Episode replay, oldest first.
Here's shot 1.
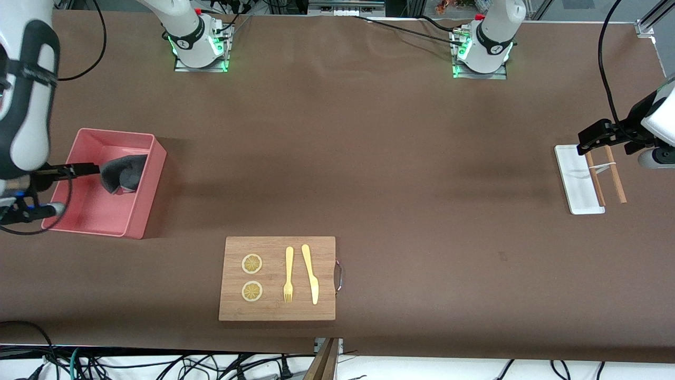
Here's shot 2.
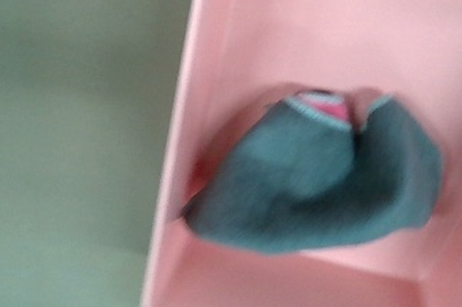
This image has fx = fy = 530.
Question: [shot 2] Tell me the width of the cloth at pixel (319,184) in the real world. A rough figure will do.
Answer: Approx. 11 cm

